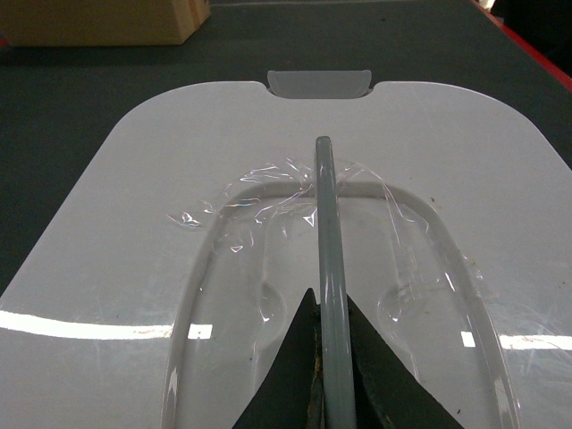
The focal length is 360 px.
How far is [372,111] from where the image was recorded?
198 mm

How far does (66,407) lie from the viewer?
9.8cm

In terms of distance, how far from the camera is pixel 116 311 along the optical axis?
118mm

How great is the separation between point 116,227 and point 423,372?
12.4cm

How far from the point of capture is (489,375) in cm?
10.3

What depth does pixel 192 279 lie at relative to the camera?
127 millimetres

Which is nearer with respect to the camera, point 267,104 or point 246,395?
point 246,395

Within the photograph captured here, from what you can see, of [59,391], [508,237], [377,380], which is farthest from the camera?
[508,237]

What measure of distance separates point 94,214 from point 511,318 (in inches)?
6.33

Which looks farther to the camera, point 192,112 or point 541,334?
point 192,112

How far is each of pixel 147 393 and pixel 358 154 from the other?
13.2 centimetres

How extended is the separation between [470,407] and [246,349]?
0.066 m

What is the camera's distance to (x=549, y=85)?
66.5 centimetres

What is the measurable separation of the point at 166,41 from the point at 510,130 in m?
0.874

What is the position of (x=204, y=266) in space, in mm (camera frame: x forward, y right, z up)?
(133, -32, -17)

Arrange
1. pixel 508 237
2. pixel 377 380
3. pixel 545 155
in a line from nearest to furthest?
1. pixel 377 380
2. pixel 508 237
3. pixel 545 155

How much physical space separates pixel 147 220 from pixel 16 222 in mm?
376

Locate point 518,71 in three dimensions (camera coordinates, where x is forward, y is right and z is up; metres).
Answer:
(0.699, 0.447, 0.296)

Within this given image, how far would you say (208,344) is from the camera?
11.3 cm

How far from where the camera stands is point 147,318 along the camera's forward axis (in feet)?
0.381

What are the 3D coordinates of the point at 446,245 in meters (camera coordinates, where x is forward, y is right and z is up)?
(0.137, 0.059, -0.009)

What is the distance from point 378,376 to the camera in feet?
0.216

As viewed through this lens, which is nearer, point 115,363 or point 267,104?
point 115,363
